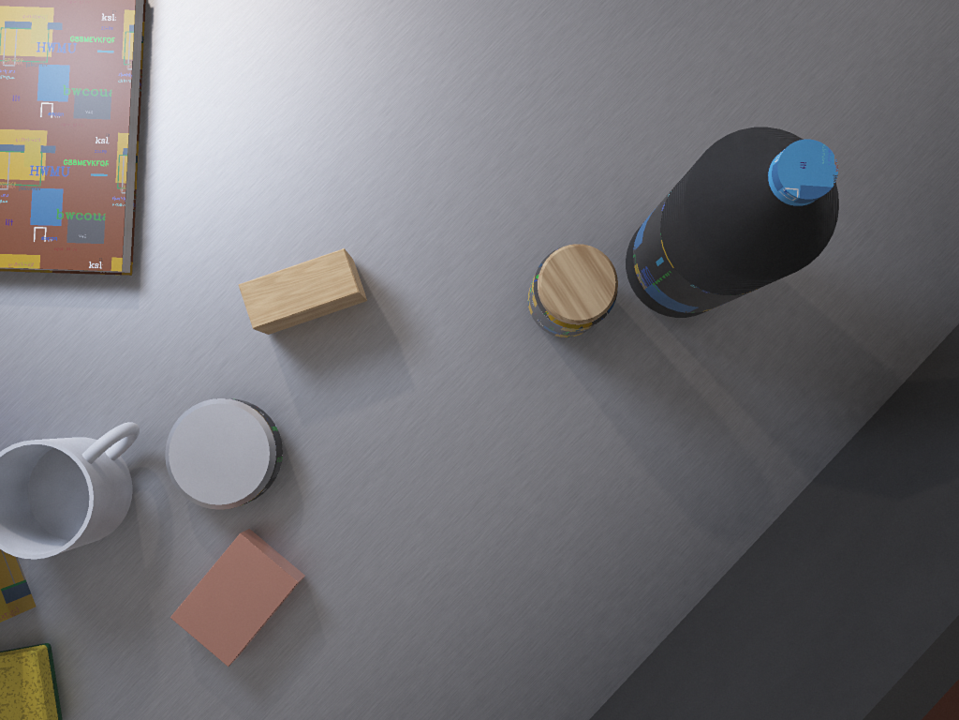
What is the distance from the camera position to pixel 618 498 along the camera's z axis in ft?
2.591

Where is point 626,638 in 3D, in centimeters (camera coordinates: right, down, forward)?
(11.6, 22.0, 78.4)

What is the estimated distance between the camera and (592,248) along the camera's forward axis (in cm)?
69.2

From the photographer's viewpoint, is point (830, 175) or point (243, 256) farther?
point (243, 256)

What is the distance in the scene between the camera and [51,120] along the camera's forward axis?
781 millimetres

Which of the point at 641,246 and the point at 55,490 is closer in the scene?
the point at 641,246

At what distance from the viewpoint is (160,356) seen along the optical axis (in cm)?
79.5

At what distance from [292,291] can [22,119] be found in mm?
262

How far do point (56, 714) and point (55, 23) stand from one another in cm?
54.2

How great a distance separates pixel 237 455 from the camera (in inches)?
29.77

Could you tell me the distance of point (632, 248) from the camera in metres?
0.766

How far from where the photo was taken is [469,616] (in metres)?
0.785

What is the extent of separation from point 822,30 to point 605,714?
57.3 centimetres

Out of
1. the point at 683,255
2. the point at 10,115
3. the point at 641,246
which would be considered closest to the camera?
the point at 683,255

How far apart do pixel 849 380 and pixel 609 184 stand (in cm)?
24.9

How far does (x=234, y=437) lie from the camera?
75.7 cm

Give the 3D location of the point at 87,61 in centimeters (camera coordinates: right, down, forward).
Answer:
(-31.0, -23.6, 78.4)
